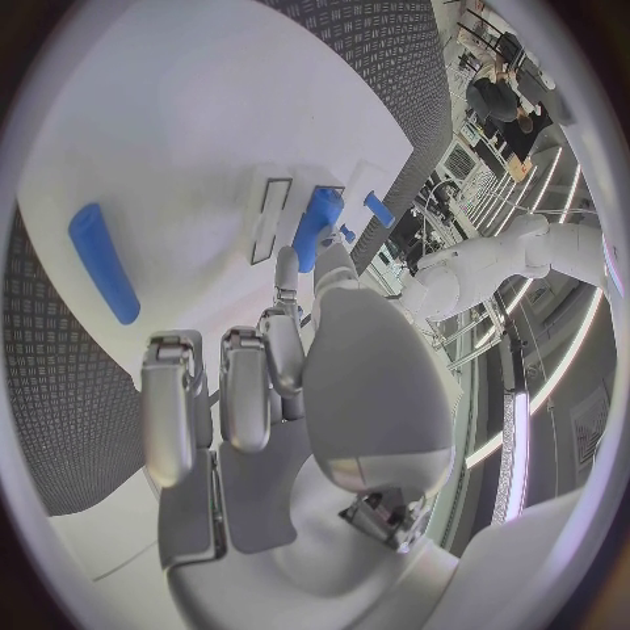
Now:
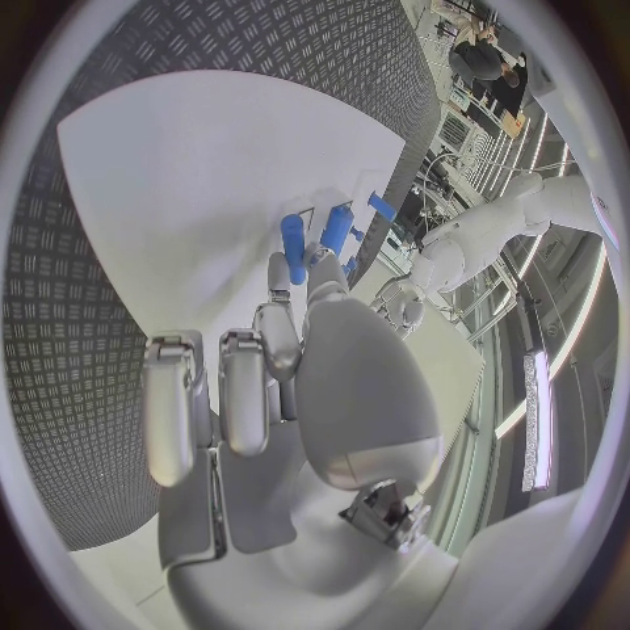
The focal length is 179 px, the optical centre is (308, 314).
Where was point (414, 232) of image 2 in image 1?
[406, 253]
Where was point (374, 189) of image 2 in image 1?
[373, 189]
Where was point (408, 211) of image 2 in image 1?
[404, 231]
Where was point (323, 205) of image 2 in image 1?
[305, 180]
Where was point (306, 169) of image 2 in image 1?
[289, 130]
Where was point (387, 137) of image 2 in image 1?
[396, 133]
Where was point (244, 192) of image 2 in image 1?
[196, 134]
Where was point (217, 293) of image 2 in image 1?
[156, 264]
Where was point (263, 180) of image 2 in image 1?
[224, 125]
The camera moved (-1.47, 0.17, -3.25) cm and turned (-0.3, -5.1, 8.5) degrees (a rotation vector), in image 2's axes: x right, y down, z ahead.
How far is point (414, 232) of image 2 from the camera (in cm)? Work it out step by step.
In image 1: (406, 253)
Lens distortion: too large to triangulate
Estimated depth ~ 138.6 cm
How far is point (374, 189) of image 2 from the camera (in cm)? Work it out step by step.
In image 1: (373, 189)
Lens distortion: too large to triangulate
Estimated depth ~ 23.3 cm
